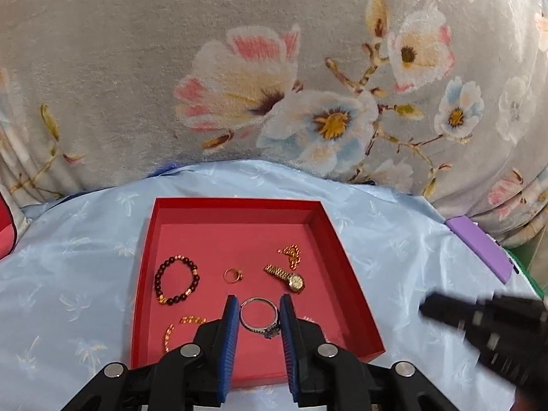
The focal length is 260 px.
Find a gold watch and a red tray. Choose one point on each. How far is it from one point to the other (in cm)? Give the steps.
Gold watch: at (286, 278), depth ≈ 31.9 cm
Red tray: at (345, 273), depth ≈ 30.3 cm
Gap in the image plane ≈ 7.4 cm
Depth gap = 31.9 - 30.3 = 1.6 cm
Total distance = sqrt(gap in the image plane^2 + depth gap^2) = sqrt(7.4^2 + 1.6^2) = 7.6 cm
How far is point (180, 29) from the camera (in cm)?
24.0
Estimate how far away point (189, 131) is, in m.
0.374
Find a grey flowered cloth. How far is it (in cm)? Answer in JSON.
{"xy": [100, 69], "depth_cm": 25.1}
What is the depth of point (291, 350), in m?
0.080
